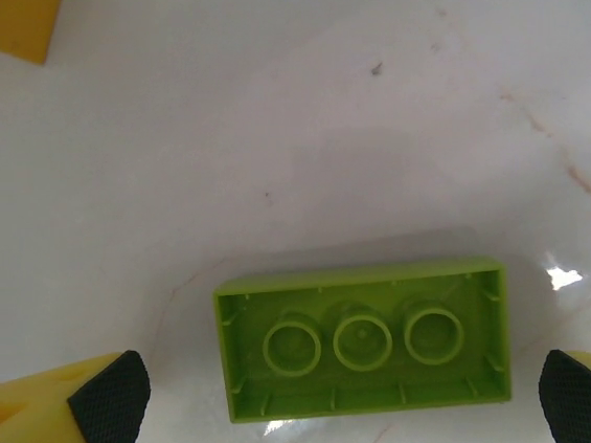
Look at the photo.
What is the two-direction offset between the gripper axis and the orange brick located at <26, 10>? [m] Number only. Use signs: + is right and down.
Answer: (-0.070, -0.074)
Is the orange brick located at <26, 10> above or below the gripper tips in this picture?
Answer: above
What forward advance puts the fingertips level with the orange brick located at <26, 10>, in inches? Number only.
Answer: 1.2
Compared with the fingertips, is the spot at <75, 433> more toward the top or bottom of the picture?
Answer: bottom
